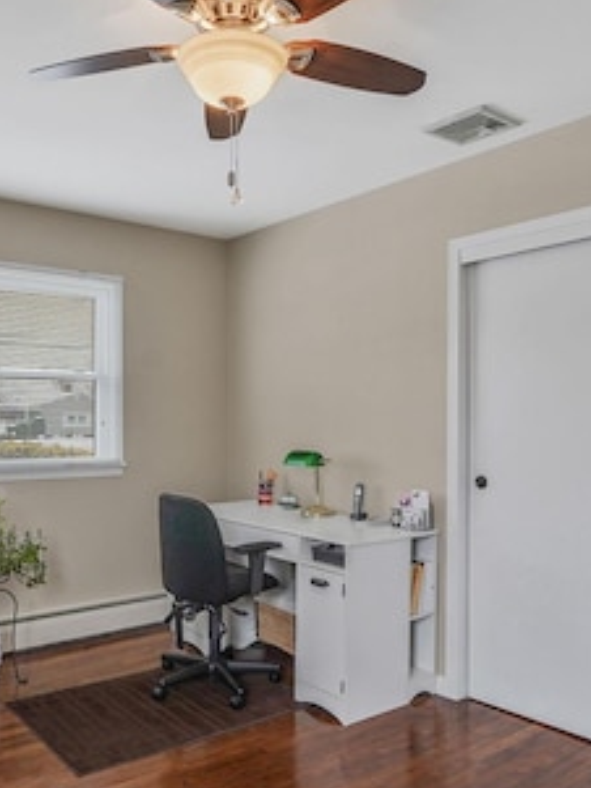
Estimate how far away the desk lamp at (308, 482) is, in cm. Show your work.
Edges: (307, 448), (307, 515)
Actual size: about 38.0 cm
Size in the image = 515 - 448 = 67 px
Focal length: about 720 px
Distance = focal length * actual size / size in the image = 720 * 38.0 / 67 = 408.4 cm
